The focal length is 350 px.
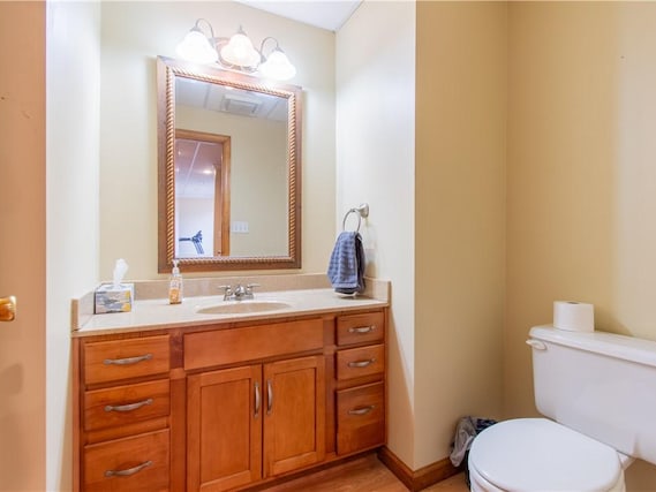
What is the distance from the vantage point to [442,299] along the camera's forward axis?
1.57m

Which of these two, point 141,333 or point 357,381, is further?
point 357,381

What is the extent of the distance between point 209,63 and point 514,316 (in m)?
2.04

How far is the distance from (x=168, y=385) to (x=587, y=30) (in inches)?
86.5

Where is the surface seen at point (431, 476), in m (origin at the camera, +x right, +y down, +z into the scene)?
(0.47, 1.04, 1.54)

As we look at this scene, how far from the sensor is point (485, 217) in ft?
5.60

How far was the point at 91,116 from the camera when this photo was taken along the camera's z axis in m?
1.47

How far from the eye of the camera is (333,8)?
1.93 metres

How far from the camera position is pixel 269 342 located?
143cm

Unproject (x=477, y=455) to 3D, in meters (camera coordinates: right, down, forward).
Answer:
(0.48, 0.67, 1.09)

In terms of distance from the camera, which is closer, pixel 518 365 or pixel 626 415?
pixel 626 415

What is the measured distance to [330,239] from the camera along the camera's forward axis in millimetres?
2120

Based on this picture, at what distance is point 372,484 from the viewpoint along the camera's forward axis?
1569mm

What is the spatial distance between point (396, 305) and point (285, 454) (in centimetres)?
79

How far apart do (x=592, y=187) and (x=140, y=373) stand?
6.25 ft

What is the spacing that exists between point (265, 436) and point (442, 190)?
4.26 ft

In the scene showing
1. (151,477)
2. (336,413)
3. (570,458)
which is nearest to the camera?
(570,458)

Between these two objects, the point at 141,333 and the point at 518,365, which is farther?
the point at 518,365

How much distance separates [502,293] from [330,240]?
100 cm

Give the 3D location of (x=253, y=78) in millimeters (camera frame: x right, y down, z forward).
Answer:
(-408, -917, 1916)

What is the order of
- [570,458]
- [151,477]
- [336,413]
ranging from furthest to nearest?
1. [336,413]
2. [151,477]
3. [570,458]

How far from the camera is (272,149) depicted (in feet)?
6.53

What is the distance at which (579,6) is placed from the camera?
1.45 m
